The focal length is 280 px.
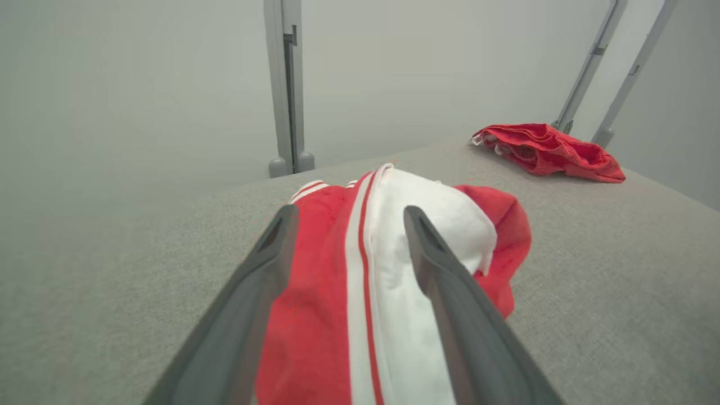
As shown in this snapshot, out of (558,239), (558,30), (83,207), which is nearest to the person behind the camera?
(558,239)

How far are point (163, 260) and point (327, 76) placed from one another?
0.455m

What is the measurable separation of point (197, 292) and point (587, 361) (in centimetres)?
26.4

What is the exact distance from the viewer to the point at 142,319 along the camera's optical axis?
169 mm

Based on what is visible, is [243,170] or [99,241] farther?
[243,170]

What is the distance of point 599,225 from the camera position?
291mm

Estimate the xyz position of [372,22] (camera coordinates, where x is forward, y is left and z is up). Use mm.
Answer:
(528, -24, 338)

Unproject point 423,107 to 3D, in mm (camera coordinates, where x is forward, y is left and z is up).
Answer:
(691, -159, 224)

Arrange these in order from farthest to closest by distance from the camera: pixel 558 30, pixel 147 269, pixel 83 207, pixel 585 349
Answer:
pixel 558 30, pixel 83 207, pixel 147 269, pixel 585 349

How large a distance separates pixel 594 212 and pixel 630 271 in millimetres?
90

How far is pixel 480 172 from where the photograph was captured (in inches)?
14.49

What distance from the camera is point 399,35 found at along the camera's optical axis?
1.852ft

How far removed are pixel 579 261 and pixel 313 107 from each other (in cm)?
50.6

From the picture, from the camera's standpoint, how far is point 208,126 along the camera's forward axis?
49.9 centimetres

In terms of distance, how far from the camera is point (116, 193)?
1.617ft

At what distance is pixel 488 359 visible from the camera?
5.5 cm

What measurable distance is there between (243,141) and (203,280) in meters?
0.403

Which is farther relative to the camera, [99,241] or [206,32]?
[206,32]

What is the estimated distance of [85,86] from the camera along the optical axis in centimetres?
38.9

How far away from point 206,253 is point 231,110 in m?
0.366

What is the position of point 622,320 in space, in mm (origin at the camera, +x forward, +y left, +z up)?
(198, -197, -93)

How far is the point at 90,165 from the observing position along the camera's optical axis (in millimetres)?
451
